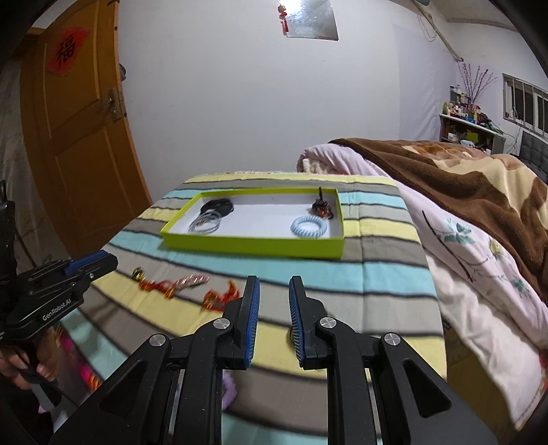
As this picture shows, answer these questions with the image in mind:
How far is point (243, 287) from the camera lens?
0.247 meters

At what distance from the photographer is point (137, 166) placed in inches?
36.12

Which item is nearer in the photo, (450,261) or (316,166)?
(450,261)

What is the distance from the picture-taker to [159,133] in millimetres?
1141

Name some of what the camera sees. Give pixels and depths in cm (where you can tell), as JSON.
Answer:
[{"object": "light-blue spiral tie", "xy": [310, 225]}, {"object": "lime-green tray", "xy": [253, 246], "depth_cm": 27.9}]

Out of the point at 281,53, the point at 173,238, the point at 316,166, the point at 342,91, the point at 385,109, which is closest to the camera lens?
the point at 173,238

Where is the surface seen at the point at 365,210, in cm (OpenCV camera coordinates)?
(16.5, -3.5, 34.7)

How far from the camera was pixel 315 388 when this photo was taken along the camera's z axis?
0.138 metres

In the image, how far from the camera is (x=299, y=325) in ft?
0.264

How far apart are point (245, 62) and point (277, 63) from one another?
0.678 feet

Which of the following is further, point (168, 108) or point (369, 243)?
point (168, 108)

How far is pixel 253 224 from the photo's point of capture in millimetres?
353

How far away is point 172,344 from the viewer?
6.7cm

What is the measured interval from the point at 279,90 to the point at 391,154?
0.936 m

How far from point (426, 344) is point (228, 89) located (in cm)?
144.5

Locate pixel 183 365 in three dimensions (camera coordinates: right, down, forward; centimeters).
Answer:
(-3.3, 5.0, 6.1)

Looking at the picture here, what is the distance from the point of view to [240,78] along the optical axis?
3.519 ft
